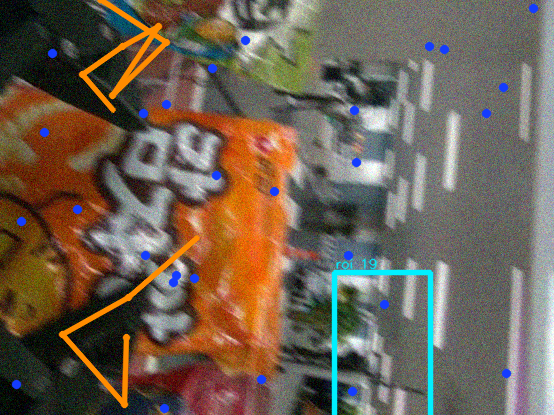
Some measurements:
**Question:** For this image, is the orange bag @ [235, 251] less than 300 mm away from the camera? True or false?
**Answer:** True

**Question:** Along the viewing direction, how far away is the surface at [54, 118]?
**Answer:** Approximately 170 mm

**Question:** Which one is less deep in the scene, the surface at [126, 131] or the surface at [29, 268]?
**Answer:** The surface at [29, 268]

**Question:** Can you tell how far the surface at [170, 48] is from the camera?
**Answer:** Approximately 225 mm

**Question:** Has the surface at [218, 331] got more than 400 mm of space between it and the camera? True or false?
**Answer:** False

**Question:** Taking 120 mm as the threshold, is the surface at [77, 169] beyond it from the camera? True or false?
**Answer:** True

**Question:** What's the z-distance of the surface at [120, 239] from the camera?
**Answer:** Approximately 172 mm

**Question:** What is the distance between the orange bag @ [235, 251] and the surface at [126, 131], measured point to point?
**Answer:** Approximately 87 mm

